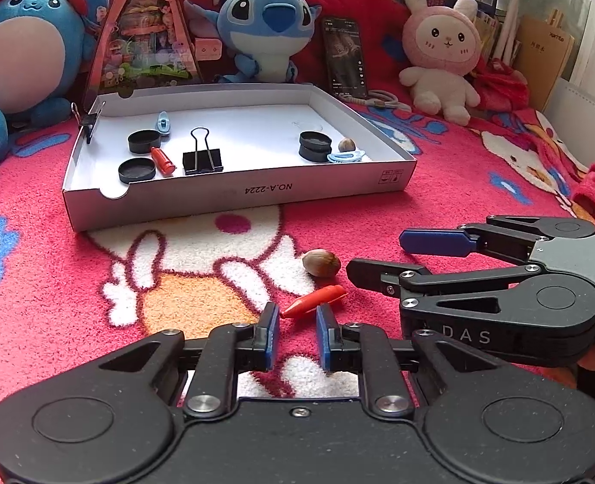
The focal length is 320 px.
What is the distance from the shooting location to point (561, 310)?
90 millimetres

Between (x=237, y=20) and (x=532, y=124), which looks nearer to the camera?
(x=237, y=20)

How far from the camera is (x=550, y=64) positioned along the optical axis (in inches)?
19.28

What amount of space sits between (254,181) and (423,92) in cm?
47.8

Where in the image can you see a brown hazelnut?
[321, 263]

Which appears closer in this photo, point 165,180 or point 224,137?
point 165,180

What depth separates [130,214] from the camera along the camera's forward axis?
197mm

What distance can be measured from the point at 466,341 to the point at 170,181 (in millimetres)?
188

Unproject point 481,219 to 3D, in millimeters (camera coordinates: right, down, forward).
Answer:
(188, -22, 289)

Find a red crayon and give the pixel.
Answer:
(315,298)

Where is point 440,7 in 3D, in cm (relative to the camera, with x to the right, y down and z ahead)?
(28.3, -46.0, 46.2)

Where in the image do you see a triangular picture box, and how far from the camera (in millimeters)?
(142,42), 334 millimeters

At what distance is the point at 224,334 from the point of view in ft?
0.321

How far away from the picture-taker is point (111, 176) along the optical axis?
237mm

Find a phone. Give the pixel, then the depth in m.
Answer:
[345,57], 0.513 m

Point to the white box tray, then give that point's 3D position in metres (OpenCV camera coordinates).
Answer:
(237, 196), at (-0.043, -0.033, 0.227)

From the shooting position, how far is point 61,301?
0.487 feet

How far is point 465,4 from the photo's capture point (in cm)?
47.7

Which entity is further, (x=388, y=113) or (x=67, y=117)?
(x=388, y=113)

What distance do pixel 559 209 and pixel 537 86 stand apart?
40.4 cm

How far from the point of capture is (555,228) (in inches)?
6.05

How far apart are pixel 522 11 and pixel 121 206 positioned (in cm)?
97.2
